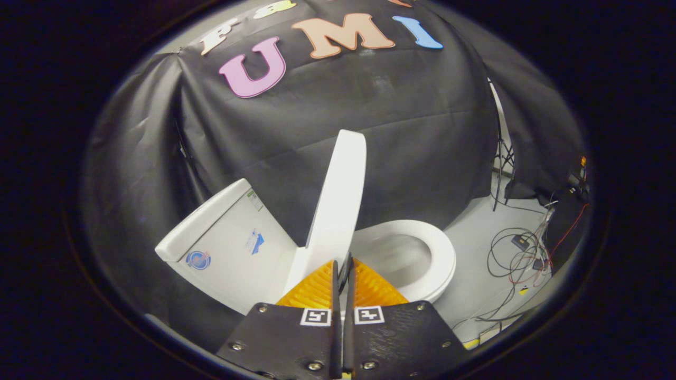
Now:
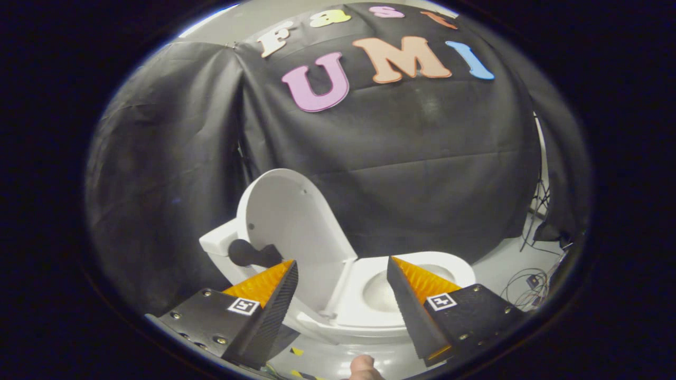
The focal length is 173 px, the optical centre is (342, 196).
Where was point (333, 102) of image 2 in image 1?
[270, 83]
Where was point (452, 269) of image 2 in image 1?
[423, 235]
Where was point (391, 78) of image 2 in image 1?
[329, 52]
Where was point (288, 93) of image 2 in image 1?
[225, 84]
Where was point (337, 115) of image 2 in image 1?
[275, 96]
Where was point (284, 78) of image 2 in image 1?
[221, 70]
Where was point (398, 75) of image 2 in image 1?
[337, 49]
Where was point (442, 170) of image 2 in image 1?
[391, 136]
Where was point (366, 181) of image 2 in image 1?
[314, 157]
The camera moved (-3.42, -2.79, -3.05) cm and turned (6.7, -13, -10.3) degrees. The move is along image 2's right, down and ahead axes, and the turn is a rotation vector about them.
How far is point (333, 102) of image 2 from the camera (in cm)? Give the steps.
Match in image 1: (270, 83)
Lens distortion: too large to triangulate
Depth ≈ 64.2 cm
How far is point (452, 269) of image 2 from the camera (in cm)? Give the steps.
Match in image 1: (423, 235)
Lens distortion: too large to triangulate
Depth ≈ 37.5 cm
